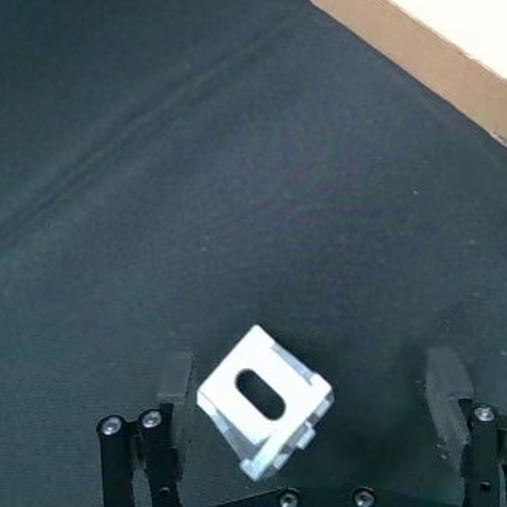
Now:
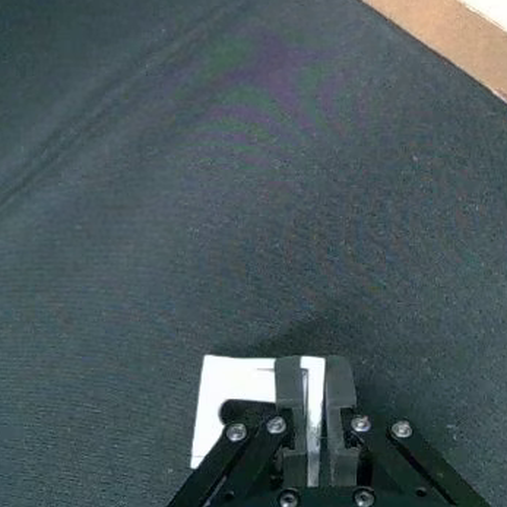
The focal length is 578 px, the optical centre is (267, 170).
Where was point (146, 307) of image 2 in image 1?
[158, 320]
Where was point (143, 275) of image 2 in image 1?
[157, 290]
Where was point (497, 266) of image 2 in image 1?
[490, 296]
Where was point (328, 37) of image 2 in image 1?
[339, 78]
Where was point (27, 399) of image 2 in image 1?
[41, 402]
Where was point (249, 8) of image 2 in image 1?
[267, 49]
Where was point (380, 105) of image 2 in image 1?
[385, 143]
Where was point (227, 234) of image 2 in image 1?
[237, 255]
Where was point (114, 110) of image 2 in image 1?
[139, 137]
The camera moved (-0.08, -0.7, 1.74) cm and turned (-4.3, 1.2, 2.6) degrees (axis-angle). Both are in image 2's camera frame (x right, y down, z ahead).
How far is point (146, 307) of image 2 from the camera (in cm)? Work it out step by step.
In image 1: (158, 320)
Lens distortion: small
Without the rotation = (158, 320) rotated by (4.3, -1.2, -2.6) degrees = (153, 280)
Parallax in y = 280 - 307 = -27 px
Pixels from centre = 280 - 170 = 110 px
Depth = (focal length * move down - pixels from centre * move ahead) / parallax = (578 * (-0.7) - 110 * 1.74) / (-27) = (-404.6 - 191.4) / (-27) = -596 / (-27) = 22.1 cm
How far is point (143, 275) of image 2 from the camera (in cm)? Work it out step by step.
In image 1: (157, 290)
Lens distortion: small
Without the rotation = (157, 290) rotated by (4.3, -1.2, -2.6) degrees = (150, 251)
Parallax in y = 251 - 275 = -24 px
Pixels from centre = 251 - 170 = 81 px
Depth = (focal length * move down - pixels from centre * move ahead) / parallax = (578 * (-0.7) - 81 * 1.74) / (-24) = (-404.6 - 140.94) / (-24) = -545.54 / (-24) = 22.7 cm
